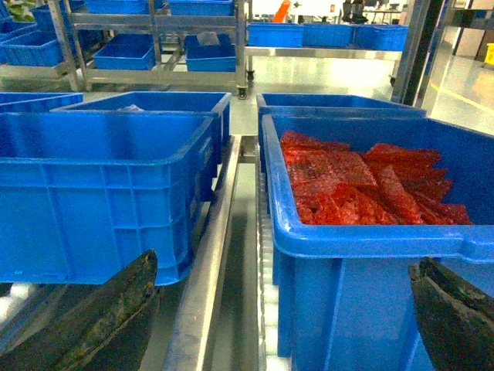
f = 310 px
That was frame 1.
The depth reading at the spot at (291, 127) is 65.7 cm.
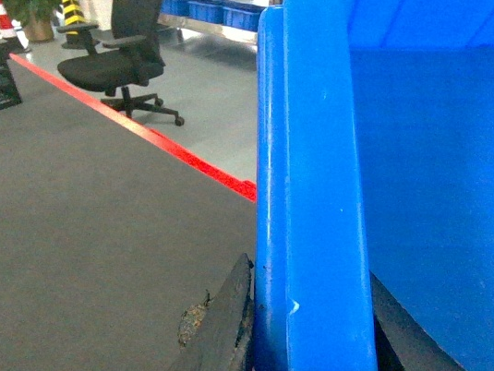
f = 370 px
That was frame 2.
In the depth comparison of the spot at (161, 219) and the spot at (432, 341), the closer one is the spot at (432, 341).
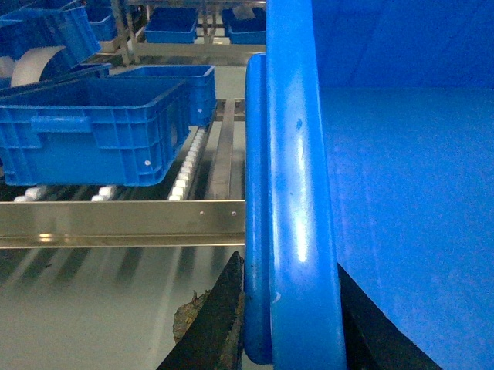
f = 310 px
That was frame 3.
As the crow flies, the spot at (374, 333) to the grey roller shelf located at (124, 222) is 65.3 cm.
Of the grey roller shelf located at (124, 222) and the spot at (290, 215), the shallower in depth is the spot at (290, 215).
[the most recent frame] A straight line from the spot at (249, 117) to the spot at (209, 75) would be 105.7 cm long.
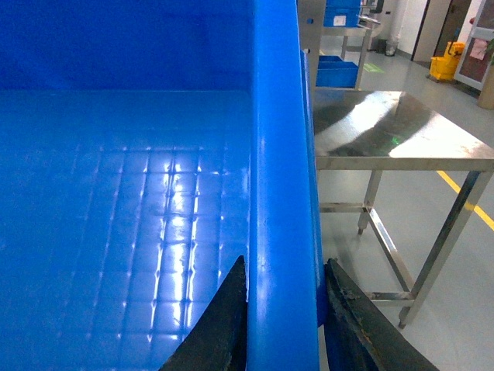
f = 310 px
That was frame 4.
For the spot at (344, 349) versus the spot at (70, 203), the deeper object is the spot at (70, 203).
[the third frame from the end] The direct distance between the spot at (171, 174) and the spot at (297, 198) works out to 60.6 cm.
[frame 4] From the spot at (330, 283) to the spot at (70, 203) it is 23.9 cm.
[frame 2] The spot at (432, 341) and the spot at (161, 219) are 52.1 cm apart.
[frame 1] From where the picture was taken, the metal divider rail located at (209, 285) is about 36.5 cm away.
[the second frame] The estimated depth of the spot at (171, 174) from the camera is 66.2 cm.
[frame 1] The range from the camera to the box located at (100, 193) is 33.0 cm.
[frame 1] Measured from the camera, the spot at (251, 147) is 107.8 cm away.
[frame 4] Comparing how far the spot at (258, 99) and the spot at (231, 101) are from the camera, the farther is the spot at (231, 101).
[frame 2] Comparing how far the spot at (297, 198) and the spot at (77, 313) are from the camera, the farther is the spot at (77, 313).
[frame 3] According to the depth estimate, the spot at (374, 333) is 6.6 cm from the camera.
